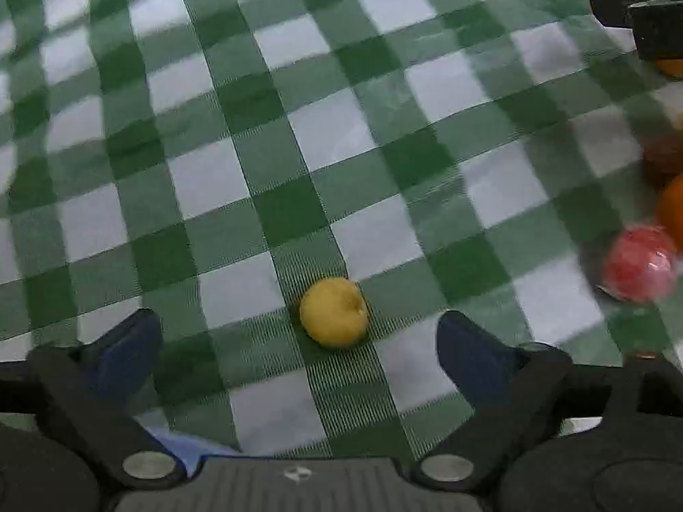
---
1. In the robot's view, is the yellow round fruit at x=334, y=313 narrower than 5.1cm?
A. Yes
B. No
A. Yes
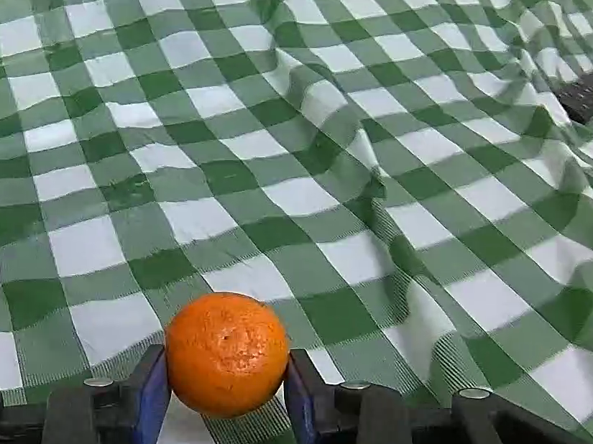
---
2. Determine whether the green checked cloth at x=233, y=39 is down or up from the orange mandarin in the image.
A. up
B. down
A. up
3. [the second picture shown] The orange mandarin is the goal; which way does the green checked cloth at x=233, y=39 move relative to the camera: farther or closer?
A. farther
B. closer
B. closer
